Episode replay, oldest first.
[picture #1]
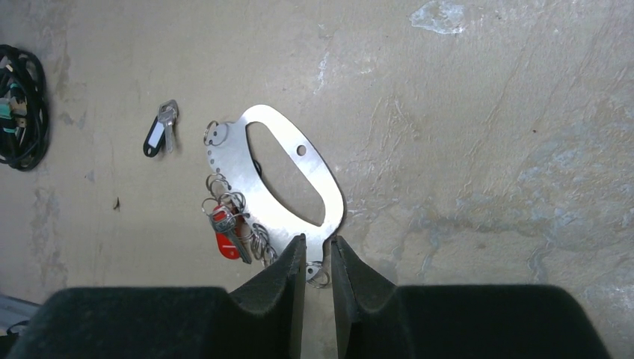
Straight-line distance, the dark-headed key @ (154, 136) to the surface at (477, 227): 29.7 centimeters.
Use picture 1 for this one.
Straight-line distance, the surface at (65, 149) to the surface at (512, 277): 51.5 centimeters.
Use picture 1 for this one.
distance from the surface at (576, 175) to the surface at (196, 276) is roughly 30.3 centimeters
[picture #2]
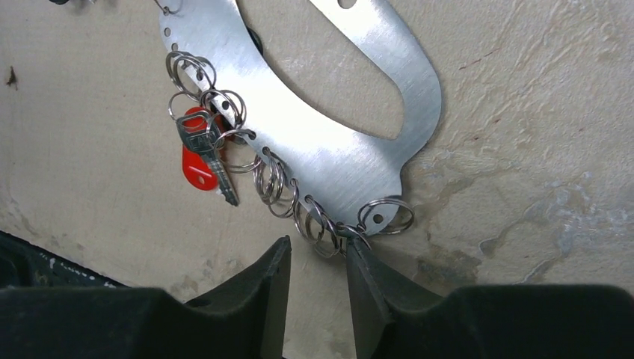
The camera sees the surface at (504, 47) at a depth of 11.0 centimeters.
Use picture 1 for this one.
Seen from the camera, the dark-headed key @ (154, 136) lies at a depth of 31.9 centimeters.
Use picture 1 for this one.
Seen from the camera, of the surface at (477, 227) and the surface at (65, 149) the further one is the surface at (65, 149).
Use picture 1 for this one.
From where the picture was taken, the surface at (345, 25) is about 22.3 centimeters away.
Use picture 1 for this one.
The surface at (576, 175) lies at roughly 16.5 centimeters from the camera.
